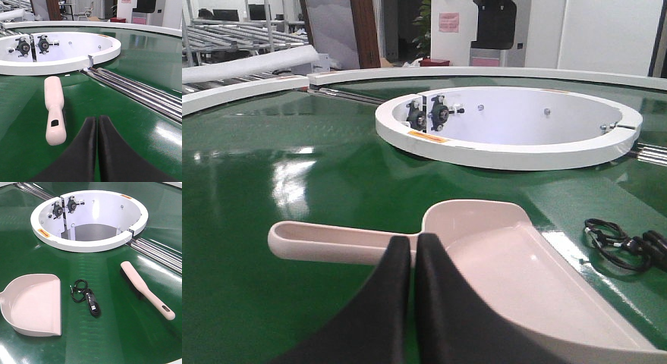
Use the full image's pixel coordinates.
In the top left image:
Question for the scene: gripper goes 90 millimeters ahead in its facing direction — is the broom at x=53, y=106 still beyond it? yes
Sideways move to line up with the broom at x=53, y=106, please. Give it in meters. 0.077 meters to the left, more or less.
